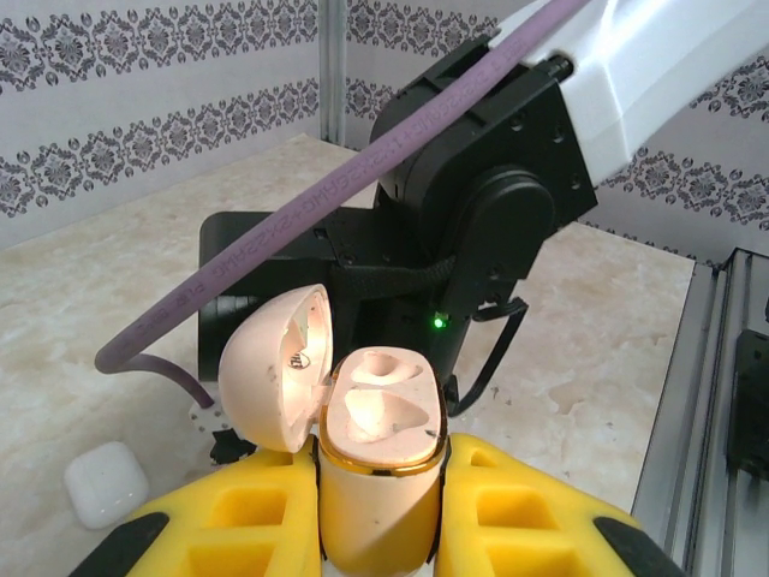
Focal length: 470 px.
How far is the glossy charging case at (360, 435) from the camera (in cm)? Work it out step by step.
Real span ≈ 5.0 cm
Edge pixels: (266, 304), (433, 536)
Span in the image = √((433 - 266)² + (536 - 304)²) = 286 px
Depth = focal length · real span / span in the image = 470 · 5.0 / 286 = 8.2 cm
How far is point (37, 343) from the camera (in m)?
0.447
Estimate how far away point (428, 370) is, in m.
0.101
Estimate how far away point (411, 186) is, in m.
0.164
